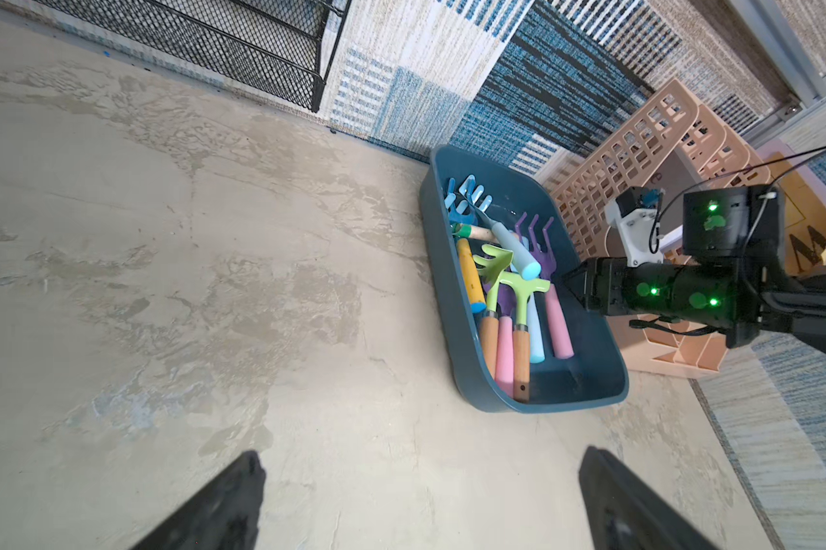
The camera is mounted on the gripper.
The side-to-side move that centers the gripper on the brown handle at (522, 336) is 4.6 inches right.
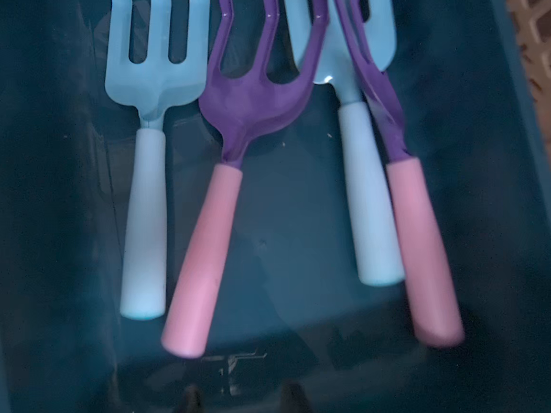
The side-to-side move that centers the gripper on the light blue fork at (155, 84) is 2.1 inches left.
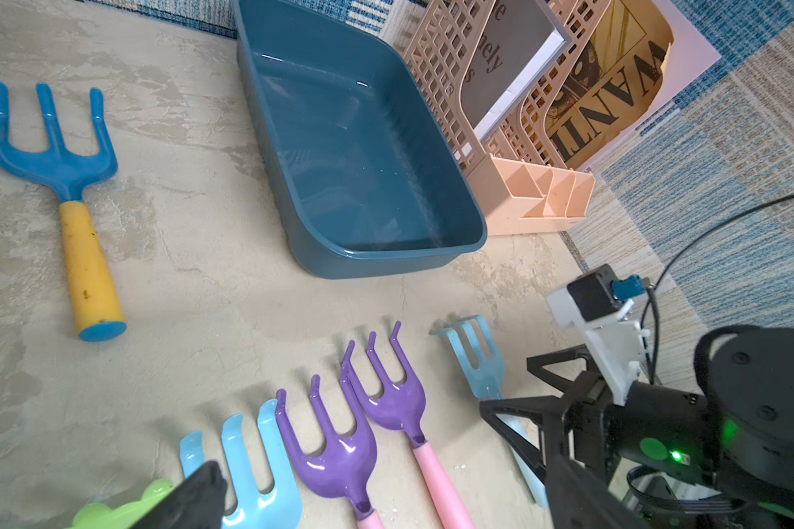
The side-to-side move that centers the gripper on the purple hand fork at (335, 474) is 1.8 inches left.
